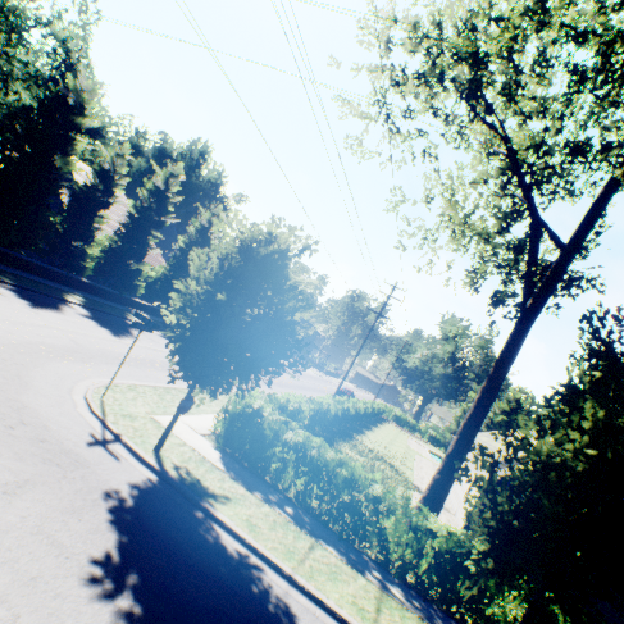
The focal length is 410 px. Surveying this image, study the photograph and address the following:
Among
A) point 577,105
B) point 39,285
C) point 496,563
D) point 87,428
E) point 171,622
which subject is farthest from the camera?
point 39,285

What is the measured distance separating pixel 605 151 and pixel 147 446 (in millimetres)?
17949

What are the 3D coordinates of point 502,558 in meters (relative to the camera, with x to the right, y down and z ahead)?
(3.47, 4.50, 7.52)

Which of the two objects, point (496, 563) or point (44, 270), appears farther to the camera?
point (44, 270)

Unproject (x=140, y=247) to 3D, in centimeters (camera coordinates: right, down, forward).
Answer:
(-1177, -436, 2775)

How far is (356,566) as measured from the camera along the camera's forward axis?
9625 millimetres

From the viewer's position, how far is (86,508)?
258 inches

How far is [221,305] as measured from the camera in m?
9.53

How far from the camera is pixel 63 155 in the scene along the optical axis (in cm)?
2156

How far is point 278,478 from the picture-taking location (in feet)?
36.8

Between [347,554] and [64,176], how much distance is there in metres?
22.8

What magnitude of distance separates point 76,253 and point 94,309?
14.1ft

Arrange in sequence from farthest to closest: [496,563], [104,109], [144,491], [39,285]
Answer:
[104,109], [39,285], [144,491], [496,563]

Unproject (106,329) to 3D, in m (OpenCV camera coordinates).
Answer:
(-9.82, 0.87, 19.30)

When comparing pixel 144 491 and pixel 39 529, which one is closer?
pixel 39 529

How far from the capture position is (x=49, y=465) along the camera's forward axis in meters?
7.08

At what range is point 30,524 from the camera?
5.58m

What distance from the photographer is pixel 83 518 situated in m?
6.30

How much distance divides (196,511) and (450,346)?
234ft

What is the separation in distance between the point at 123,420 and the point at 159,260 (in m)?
28.7

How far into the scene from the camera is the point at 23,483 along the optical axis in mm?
6292

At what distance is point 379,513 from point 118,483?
6.39m

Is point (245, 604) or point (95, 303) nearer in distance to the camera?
point (245, 604)
